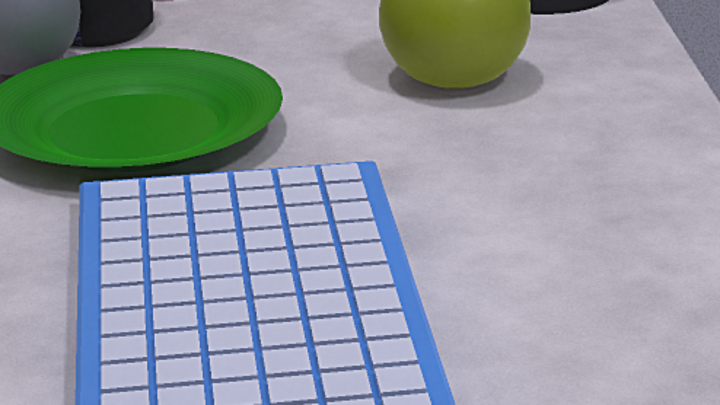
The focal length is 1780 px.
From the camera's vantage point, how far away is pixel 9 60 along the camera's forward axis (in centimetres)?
89.9

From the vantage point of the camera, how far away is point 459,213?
773 millimetres

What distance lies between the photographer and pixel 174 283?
2.256ft

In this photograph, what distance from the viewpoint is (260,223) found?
731mm

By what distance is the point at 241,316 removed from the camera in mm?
663

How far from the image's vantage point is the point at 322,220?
732 millimetres

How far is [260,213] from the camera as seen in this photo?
0.740 m

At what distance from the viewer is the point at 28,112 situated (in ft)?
2.813

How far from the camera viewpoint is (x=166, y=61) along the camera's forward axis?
2.965 ft
